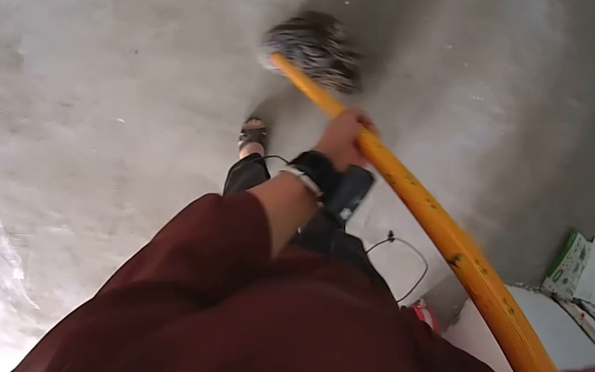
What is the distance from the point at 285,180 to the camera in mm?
379

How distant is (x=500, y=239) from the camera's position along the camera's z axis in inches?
58.37

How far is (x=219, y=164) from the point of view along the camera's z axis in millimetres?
1219

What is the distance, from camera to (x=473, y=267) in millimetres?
240

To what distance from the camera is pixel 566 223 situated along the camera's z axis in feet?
4.934

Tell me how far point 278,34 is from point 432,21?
2.100ft

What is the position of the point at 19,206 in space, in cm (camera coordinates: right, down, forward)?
(-120.6, 5.9, 113.8)

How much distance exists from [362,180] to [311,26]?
0.835 m

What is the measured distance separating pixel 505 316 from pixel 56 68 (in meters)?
1.445

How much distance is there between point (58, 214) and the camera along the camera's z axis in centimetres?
118.6

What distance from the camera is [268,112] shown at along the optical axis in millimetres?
1250

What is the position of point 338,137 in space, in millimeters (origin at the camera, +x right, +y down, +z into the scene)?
(53, -62, 434)

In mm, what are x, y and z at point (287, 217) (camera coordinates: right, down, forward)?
(-10, 33, 364)

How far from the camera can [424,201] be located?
0.312 meters

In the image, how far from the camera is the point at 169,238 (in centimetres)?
31.3
